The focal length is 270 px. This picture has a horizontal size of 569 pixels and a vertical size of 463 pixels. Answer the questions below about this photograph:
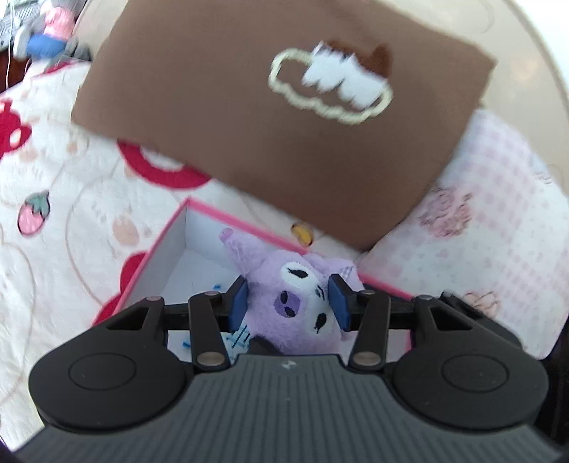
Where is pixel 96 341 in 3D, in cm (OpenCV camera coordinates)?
(-5.5, 3.4, 5.5)

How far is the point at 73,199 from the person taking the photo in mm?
291

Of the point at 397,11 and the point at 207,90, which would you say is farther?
the point at 207,90

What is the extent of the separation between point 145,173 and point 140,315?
0.344 m

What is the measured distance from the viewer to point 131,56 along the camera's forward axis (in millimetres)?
287

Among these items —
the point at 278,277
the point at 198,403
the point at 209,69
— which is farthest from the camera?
the point at 209,69

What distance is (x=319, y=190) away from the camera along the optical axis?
1.144 feet

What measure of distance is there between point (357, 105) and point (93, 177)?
0.385 meters

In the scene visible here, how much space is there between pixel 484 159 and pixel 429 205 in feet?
0.342

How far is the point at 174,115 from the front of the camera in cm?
33.3

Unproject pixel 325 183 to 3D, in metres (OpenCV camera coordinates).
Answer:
(0.049, -0.050, 0.340)

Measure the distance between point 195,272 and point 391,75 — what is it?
33.1 centimetres

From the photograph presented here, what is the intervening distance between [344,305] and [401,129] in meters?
0.250

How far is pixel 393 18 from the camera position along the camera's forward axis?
228mm

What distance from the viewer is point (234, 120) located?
322mm

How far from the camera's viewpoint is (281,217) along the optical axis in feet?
1.299

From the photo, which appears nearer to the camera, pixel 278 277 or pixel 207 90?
pixel 278 277

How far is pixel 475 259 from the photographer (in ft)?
0.968

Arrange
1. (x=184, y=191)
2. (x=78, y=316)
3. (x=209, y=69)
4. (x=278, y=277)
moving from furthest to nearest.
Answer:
(x=184, y=191) → (x=209, y=69) → (x=78, y=316) → (x=278, y=277)

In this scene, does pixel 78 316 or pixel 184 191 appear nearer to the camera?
pixel 78 316

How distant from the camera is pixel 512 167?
25.8 cm

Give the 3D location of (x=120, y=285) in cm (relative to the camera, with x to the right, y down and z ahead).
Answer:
(-20.1, 7.7, 26.7)

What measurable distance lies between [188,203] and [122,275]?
136 millimetres
